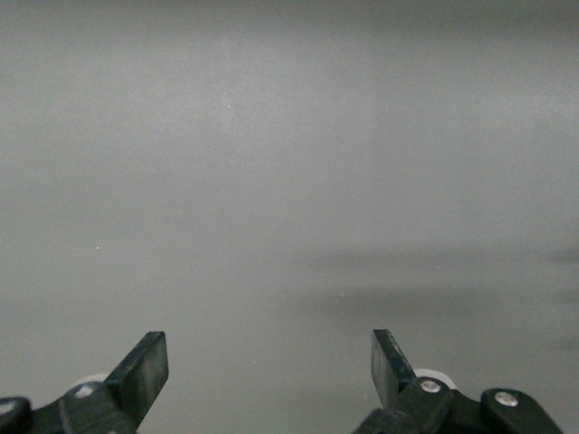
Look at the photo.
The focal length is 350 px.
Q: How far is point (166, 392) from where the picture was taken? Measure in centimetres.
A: 57.7 centimetres
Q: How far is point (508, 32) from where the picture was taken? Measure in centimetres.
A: 48.7 centimetres
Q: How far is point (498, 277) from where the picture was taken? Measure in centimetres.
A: 54.1 centimetres
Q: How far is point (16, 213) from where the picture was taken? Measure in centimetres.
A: 53.6 centimetres
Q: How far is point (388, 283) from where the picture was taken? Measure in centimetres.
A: 54.4 centimetres
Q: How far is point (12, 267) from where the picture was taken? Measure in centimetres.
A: 54.8 centimetres
